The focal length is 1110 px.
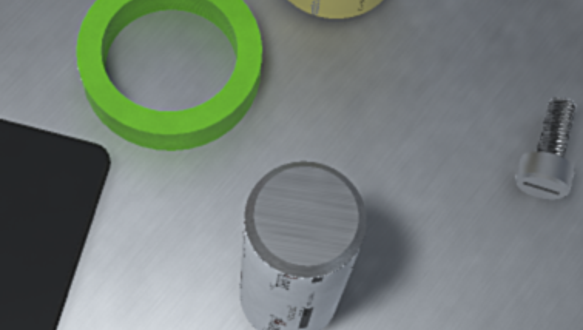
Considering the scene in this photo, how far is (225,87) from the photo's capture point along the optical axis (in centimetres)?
61.8

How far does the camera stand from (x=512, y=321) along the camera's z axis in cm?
60.3

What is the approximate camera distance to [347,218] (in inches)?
18.79

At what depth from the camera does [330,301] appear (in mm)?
530

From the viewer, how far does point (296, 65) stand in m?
0.65

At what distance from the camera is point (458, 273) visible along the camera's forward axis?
2.006 feet

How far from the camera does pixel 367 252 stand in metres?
0.61

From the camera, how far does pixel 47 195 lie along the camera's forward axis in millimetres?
605
